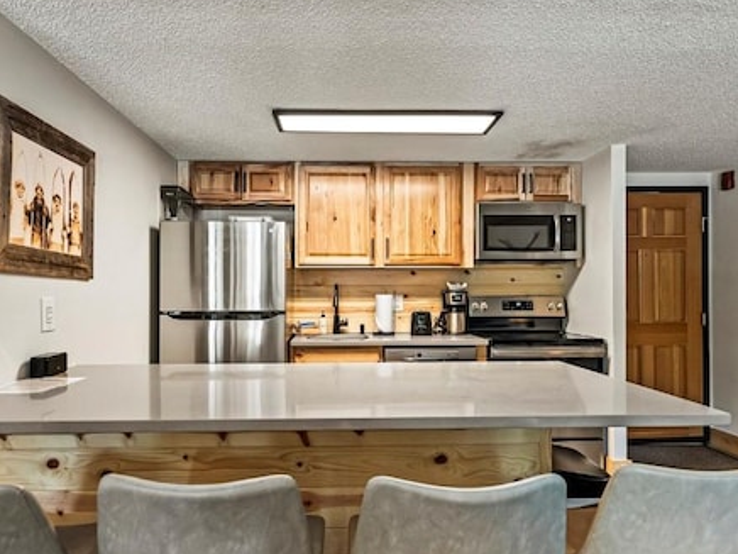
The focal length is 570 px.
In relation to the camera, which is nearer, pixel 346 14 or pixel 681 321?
pixel 346 14

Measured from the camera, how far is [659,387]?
4.76 m

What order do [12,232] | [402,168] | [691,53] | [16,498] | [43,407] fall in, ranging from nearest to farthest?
[16,498], [43,407], [12,232], [691,53], [402,168]

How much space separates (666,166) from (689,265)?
0.88 m

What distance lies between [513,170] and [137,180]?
8.61ft

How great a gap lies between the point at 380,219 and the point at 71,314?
2.28m

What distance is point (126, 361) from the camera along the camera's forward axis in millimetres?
3121

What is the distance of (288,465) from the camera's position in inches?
67.6

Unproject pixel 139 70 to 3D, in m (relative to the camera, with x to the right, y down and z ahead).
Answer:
(-1.00, -0.89, 2.45)

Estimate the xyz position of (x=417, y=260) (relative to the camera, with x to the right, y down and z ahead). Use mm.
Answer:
(350, -121, 4198)

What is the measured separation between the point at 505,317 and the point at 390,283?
0.93 metres

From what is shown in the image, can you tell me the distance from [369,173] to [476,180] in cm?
79

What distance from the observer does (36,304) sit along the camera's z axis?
2.14 metres

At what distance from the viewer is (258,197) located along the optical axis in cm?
420

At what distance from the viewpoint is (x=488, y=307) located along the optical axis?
443 cm

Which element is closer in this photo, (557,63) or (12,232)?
(12,232)

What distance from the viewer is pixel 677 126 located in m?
3.42

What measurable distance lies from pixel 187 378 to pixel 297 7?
4.44 ft

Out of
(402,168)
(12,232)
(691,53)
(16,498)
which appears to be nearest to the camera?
(16,498)

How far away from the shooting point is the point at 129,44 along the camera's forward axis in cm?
220

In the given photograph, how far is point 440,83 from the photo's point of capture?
8.59ft

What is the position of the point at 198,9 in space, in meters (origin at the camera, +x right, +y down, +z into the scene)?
(-0.58, -0.91, 1.93)
